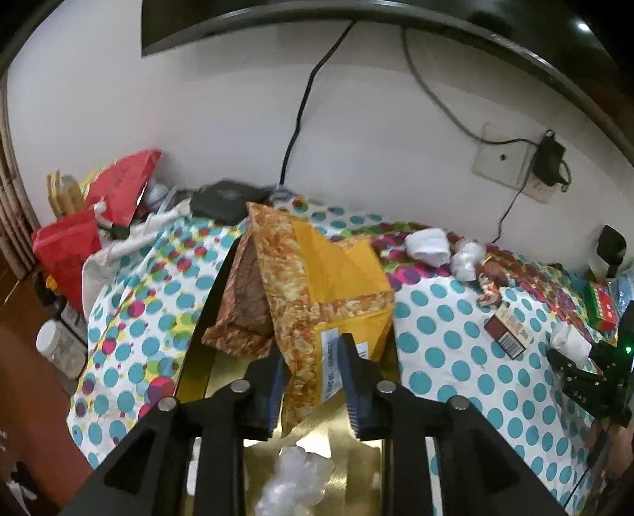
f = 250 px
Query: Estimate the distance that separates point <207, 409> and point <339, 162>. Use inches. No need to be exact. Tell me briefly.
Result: They're about 15 inches apart.
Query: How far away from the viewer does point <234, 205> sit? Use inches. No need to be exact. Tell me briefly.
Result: Estimated at 15 inches.
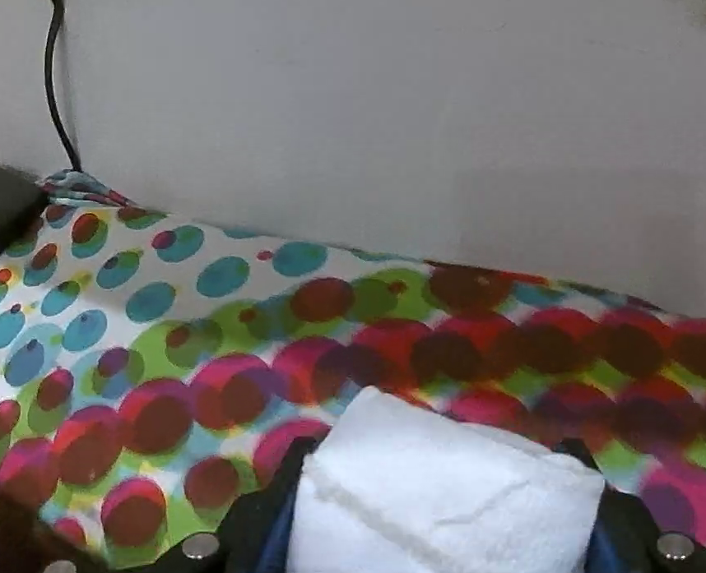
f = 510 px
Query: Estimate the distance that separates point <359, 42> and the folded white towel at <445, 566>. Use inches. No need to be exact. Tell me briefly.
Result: They're about 6 inches apart.
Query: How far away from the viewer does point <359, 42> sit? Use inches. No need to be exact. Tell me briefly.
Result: Estimated at 6 inches.
